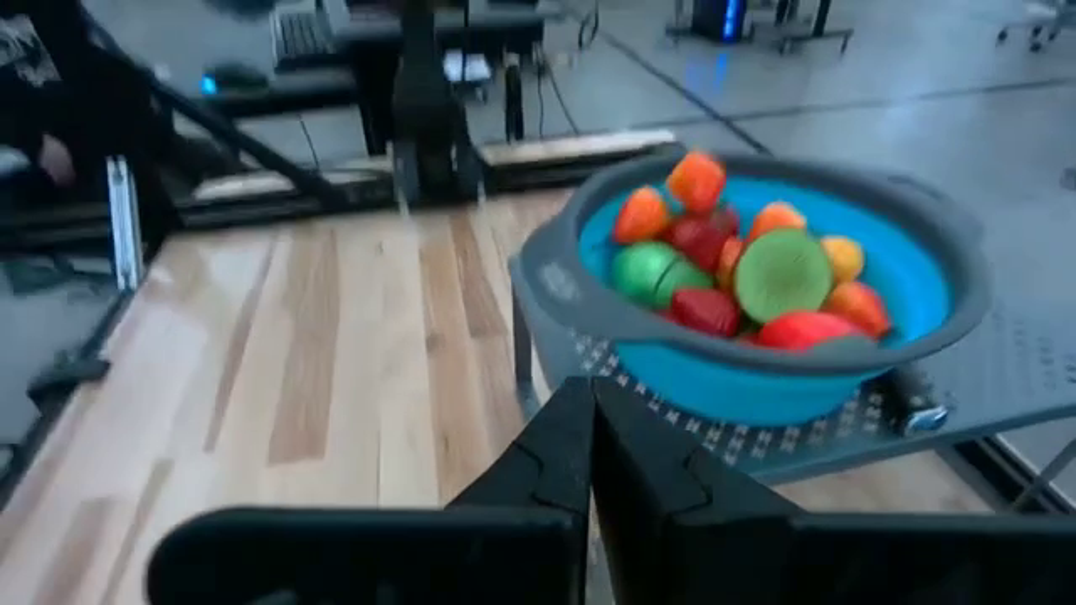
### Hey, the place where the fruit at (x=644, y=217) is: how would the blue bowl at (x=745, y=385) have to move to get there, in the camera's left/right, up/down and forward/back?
left by 29 mm, then up by 85 mm, then forward by 76 mm

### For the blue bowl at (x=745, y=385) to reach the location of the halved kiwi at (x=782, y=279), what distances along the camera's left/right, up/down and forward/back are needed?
right by 34 mm, then up by 48 mm, then forward by 41 mm

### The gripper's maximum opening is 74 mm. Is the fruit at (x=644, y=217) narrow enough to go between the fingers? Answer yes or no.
yes

